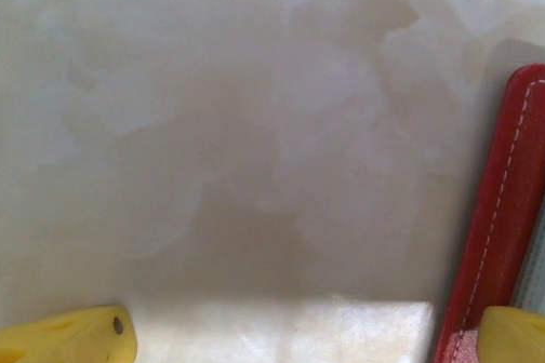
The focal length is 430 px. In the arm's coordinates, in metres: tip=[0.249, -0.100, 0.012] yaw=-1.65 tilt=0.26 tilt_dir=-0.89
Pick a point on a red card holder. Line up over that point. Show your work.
Red card holder: at (540, 91)
Where the gripper would land: (299, 314)
Gap right in the image ≈ 0.048 m
Gap up in the image ≈ 0.051 m
Image right, in the arm's axes = (cos(yaw), sin(yaw)) = (cos(-1.65), sin(-1.65)) = (-0.079, -0.997)
Image up, in the arm's axes = (-sin(yaw), cos(yaw)) = (0.997, -0.079)
Move = gap right * image right + gap up * image up = 0.048 * (-0.079, -0.997) + 0.051 * (0.997, -0.079) = (0.047, -0.052) m
New position = tip + move = (0.249, -0.100) + (0.047, -0.052) = (0.296, -0.152) m
Distance to move = sqrt(0.047^2 + (-0.052)^2) = 0.070 m
Lined up to begin with (within 0.02 m)? 0.070 >= 0.02, so no
